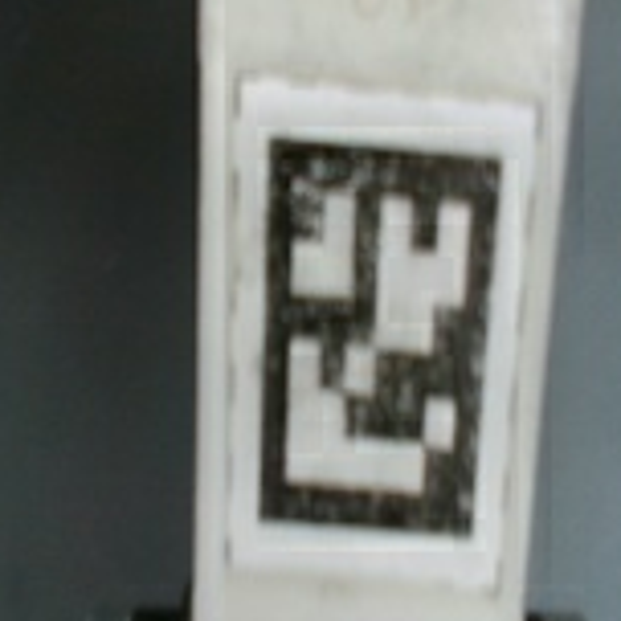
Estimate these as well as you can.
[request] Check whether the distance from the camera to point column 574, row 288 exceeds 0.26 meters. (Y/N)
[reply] N.
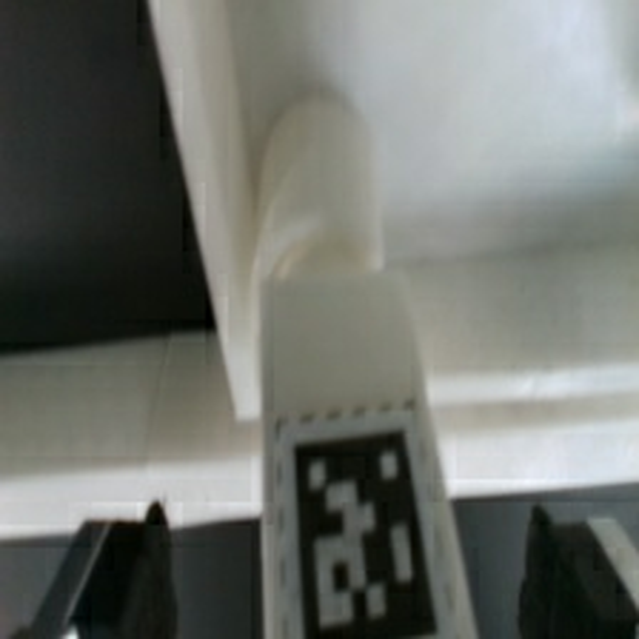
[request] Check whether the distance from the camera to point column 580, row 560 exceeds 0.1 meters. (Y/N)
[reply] N.
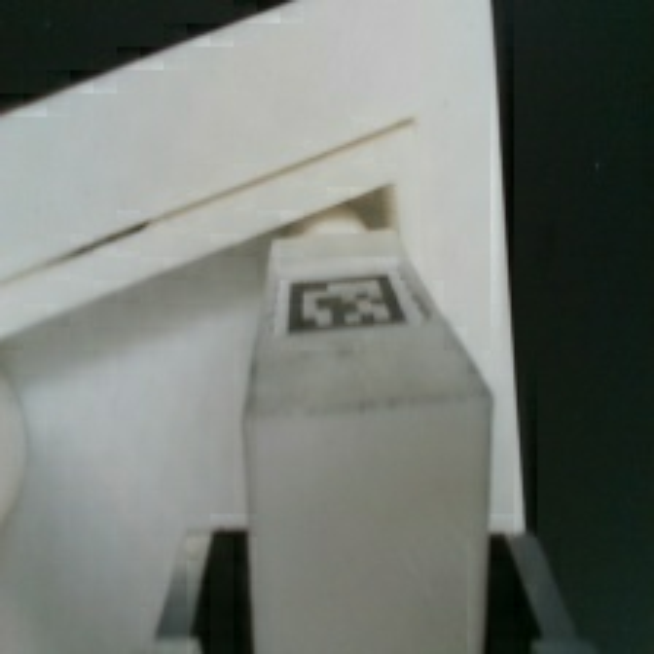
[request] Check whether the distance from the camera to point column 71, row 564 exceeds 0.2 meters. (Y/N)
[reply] N.
